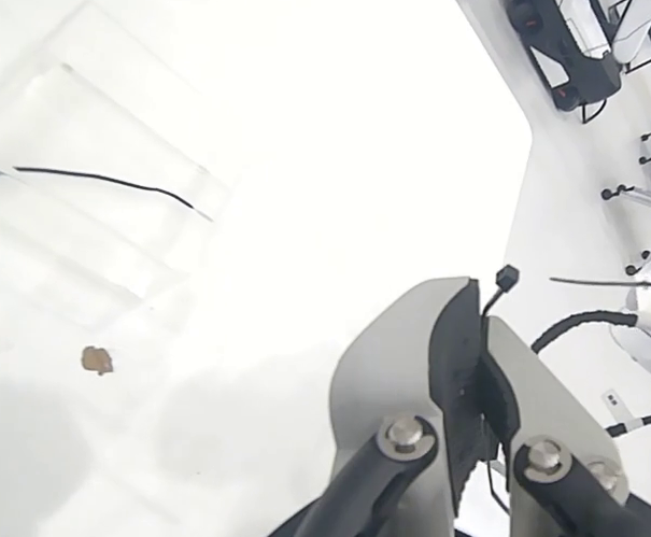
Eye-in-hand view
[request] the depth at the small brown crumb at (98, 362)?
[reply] 259 millimeters
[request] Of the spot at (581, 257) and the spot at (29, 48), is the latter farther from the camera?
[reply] No
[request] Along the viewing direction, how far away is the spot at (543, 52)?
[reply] 2345 millimeters
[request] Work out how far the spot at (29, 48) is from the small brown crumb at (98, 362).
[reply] 150 millimeters
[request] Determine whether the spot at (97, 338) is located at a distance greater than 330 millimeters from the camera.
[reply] No
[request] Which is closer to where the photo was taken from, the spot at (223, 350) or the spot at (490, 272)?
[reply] The spot at (223, 350)
